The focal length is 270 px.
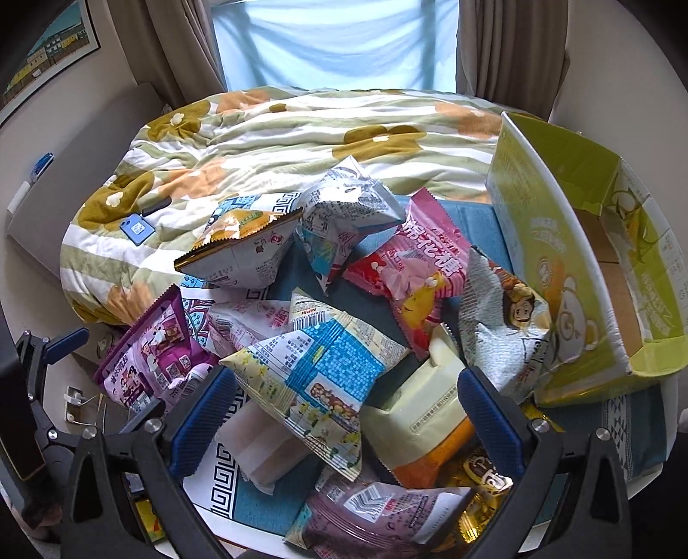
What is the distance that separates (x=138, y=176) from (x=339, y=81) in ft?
3.392

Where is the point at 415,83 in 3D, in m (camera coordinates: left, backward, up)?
(-0.359, -0.995, 1.073)

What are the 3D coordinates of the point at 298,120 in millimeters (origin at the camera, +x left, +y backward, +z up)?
(153, -722, 565)

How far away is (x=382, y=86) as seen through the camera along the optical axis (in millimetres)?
1028

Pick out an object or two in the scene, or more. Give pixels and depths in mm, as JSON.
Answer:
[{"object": "silver bag", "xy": [499, 344], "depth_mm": 144}, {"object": "blue-and-cream bag", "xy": [318, 370], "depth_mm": 148}, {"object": "blue phone", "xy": [136, 230], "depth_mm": 588}, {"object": "pink bag", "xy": [413, 271], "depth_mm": 193}, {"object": "flowered quilt", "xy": [280, 138], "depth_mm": 711}, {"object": "gold-topped bag", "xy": [245, 254], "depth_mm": 206}]

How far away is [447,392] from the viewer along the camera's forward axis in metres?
0.155

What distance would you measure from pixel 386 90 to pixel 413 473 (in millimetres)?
1250

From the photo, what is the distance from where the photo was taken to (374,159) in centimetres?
59.6

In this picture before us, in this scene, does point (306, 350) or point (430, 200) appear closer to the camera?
point (306, 350)

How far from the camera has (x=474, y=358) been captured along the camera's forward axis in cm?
15.6

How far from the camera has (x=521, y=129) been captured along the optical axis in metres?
0.209

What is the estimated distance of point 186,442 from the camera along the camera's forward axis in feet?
0.207

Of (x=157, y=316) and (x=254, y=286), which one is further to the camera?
(x=254, y=286)

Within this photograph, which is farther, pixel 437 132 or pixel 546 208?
pixel 437 132

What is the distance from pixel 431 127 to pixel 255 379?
81.9 cm

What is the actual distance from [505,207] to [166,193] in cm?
86.8

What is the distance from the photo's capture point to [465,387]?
0.337ft

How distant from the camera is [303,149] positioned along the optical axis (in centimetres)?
68.3
